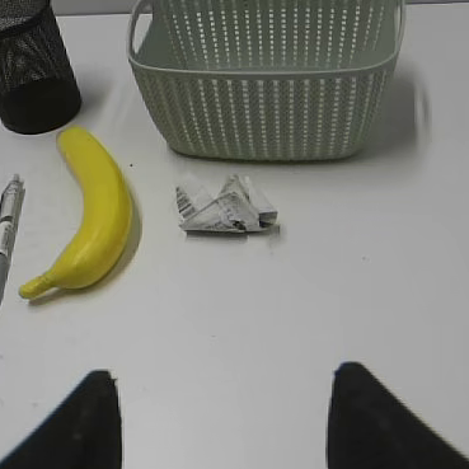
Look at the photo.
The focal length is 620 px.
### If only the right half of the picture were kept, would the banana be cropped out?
yes

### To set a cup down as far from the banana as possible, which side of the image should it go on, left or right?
right

